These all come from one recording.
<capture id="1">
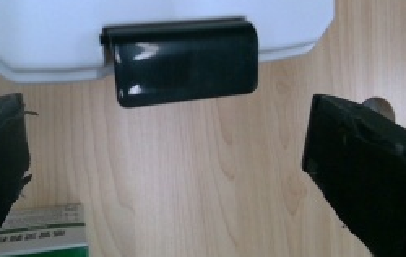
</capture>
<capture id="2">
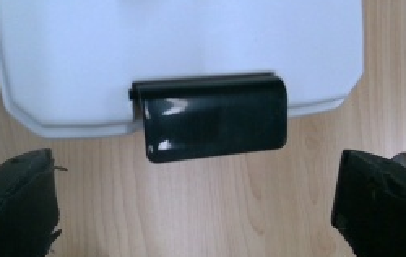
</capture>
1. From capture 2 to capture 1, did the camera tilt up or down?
Down.
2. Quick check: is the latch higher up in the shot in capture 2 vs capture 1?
No.
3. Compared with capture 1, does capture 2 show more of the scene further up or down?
Up.
